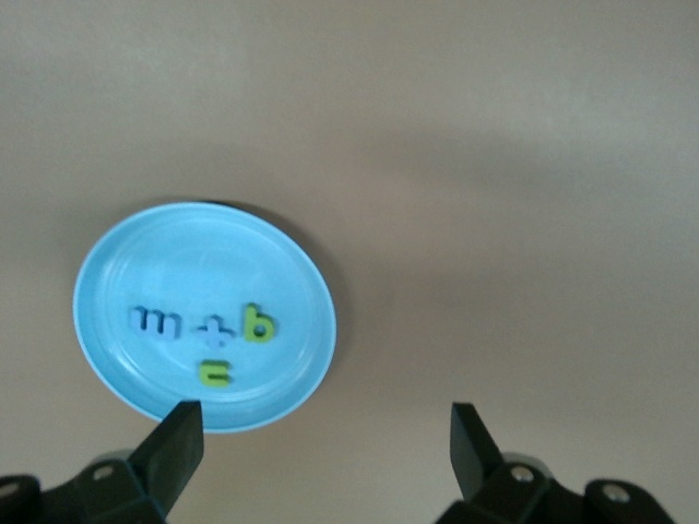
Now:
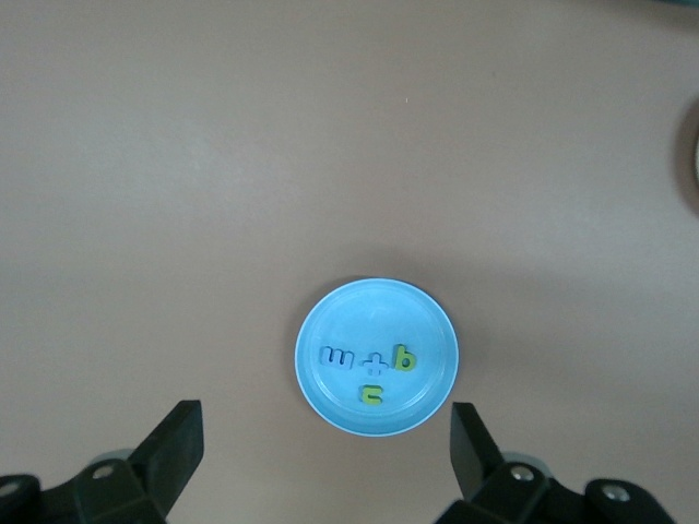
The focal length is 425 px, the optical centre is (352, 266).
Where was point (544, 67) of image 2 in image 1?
out of view
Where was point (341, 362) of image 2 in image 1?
[160, 331]
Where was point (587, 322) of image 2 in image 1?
[543, 270]
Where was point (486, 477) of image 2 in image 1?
on the gripper
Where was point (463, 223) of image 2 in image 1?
[348, 105]
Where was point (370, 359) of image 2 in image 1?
[205, 326]
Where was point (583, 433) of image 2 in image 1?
[522, 416]
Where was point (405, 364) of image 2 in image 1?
[259, 332]
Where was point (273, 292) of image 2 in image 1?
[35, 221]
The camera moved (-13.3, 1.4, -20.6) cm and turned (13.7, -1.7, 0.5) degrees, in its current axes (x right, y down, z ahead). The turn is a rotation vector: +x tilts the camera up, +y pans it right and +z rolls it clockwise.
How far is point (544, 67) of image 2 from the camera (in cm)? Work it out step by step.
Same point in image 1: out of view, so can't triangulate
Depth ≈ 50.9 cm
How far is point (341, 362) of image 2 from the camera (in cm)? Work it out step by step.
Same point in image 1: (160, 331)
Lens distortion: small
With the camera's turn undone = (160, 331) rotated by (-13.7, 1.7, -0.5) degrees = (163, 441)
Parallax in x = 163 - 341 = -178 px
Pixels from centre = 163 - 352 = -189 px
Depth = (focal length × move right - pixels from centre × move ahead) / parallax = (425 × (-13.3) - (-189) × (-20.6)) / (-178) = (-5652.5 - 3893.4) / (-178) = -9545.9 / (-178) = 53.6 cm
